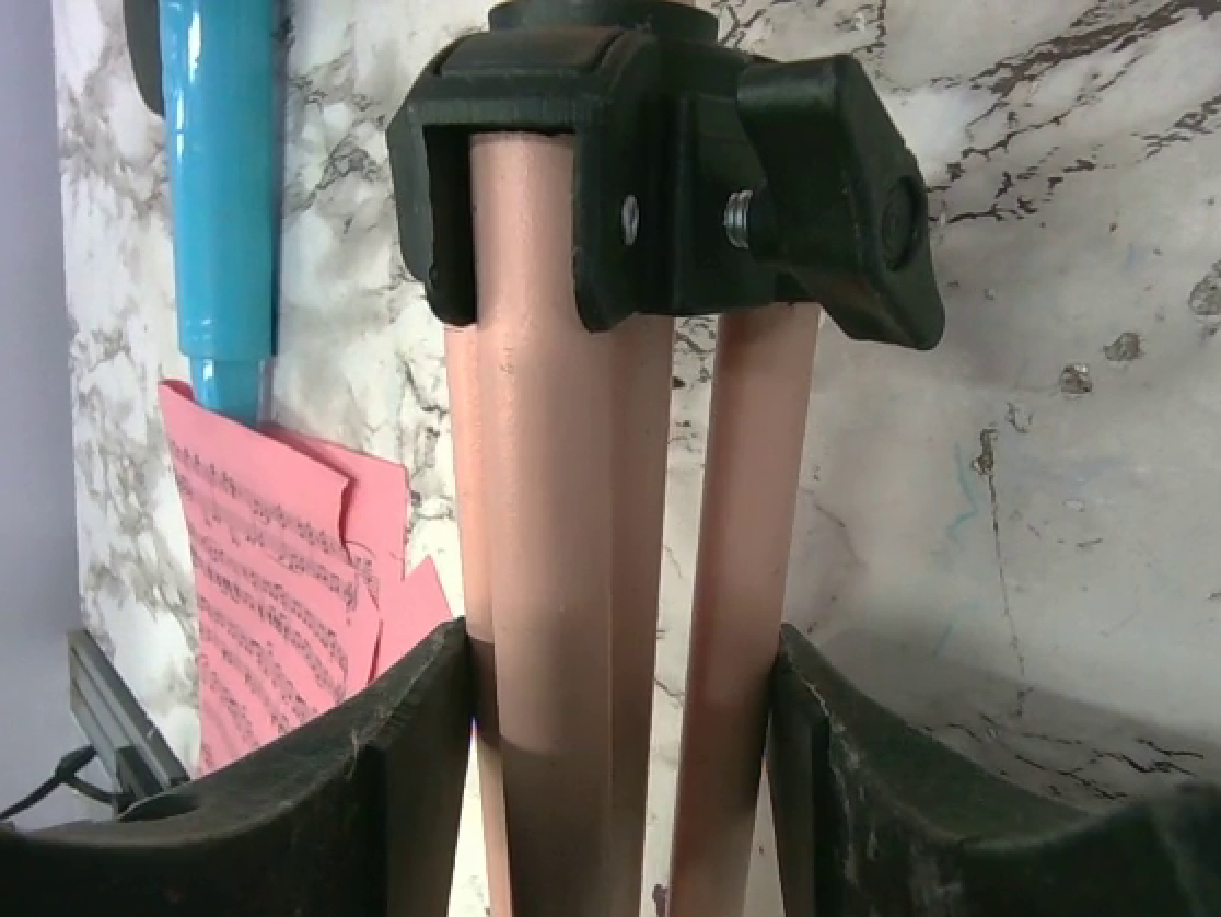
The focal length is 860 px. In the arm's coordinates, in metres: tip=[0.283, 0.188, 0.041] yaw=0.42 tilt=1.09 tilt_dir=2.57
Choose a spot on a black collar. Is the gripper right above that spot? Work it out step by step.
Black collar: at (657, 178)
Where the gripper would land: (735, 627)
Error right in the image ~ 0.047 m (measured in the arm's xy plane; from this camera angle, the point appears left of the landing spot)
Error up in the image ~ 0.058 m
Image right, in the arm's axes = (cos(yaw), sin(yaw)) = (cos(0.42), sin(0.42)) = (0.913, 0.408)
Image up, in the arm's axes = (-sin(yaw), cos(yaw)) = (-0.408, 0.913)
Move = error right * image right + error up * image up = 0.047 * (0.913, 0.408) + 0.058 * (-0.408, 0.913) = (0.019, 0.072) m
New position = tip + move = (0.283, 0.188) + (0.019, 0.072) = (0.302, 0.260) m
Length of the move = sqrt(0.019**2 + 0.072**2) = 0.074 m
Lined up (within 0.02 m)? 0.074 >= 0.02, so no
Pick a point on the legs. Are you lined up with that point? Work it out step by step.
Legs: at (615, 655)
Where the gripper would land: (735, 627)
Error right in the image ~ 0.028 m (measured in the arm's xy plane; from this camera angle, the point appears left of the landing spot)
Error up in the image ~ 0.005 m (measured in the arm's xy plane; from this camera angle, the point appears below the landing spot)
Image right, in the arm's axes = (cos(yaw), sin(yaw)) = (cos(0.42), sin(0.42)) = (0.913, 0.408)
Image up, in the arm's axes = (-sin(yaw), cos(yaw)) = (-0.408, 0.913)
Move = error right * image right + error up * image up = 0.028 * (0.913, 0.408) + 0.005 * (-0.408, 0.913) = (0.024, 0.016) m
New position = tip + move = (0.283, 0.188) + (0.024, 0.016) = (0.307, 0.204) m
Length of the move = sqrt(0.024**2 + 0.016**2) = 0.029 m
Lined up (within 0.02 m)? 0.029 >= 0.02, so no
